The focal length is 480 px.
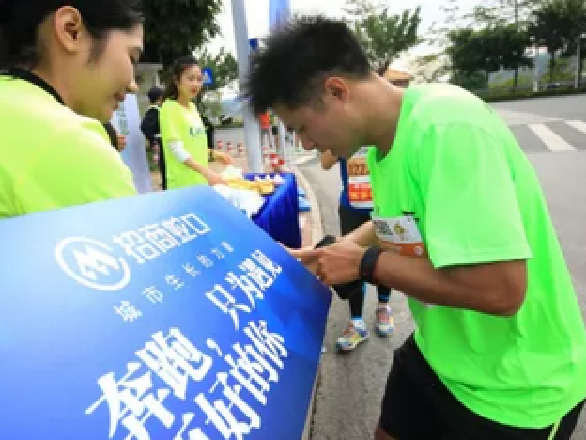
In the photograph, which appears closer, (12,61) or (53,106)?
(53,106)

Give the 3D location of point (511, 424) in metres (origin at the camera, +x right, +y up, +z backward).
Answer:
(0.53, -0.50, -1.20)

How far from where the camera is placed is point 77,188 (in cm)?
78

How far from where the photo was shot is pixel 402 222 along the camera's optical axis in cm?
128

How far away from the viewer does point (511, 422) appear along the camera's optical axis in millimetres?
1198

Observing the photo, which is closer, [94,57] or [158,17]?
[94,57]

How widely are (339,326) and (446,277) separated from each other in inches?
106

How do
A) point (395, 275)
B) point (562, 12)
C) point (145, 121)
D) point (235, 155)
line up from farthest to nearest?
point (562, 12) → point (235, 155) → point (145, 121) → point (395, 275)

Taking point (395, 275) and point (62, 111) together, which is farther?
point (395, 275)

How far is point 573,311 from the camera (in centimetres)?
126

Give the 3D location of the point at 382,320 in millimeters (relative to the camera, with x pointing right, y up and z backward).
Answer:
(636, -725, -3494)

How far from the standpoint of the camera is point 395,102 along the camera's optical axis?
4.39 feet

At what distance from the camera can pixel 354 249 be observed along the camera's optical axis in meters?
1.31

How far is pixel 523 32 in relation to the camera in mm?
37930

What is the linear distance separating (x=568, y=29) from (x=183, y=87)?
39.8m

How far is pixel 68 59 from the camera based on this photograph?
986 millimetres

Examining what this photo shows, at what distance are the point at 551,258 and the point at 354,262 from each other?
1.56 ft

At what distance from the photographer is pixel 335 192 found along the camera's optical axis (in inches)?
333

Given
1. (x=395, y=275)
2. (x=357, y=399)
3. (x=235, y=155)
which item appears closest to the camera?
(x=395, y=275)

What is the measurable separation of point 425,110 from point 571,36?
41.9 meters

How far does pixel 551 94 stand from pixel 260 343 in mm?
36243

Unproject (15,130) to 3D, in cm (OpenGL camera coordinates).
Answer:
(-44, 14, -74)

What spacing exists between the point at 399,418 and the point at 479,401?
0.41 meters
